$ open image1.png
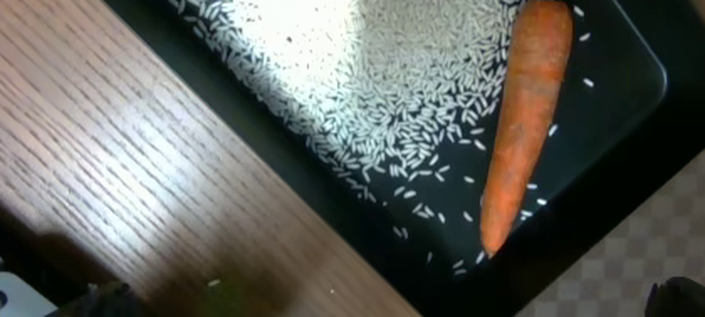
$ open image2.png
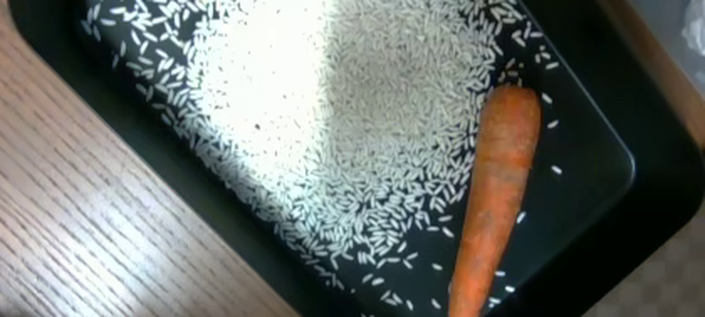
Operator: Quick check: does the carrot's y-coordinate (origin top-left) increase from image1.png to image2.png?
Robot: yes
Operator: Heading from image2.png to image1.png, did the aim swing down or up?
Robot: down
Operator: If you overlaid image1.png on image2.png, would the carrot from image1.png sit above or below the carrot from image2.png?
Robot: above
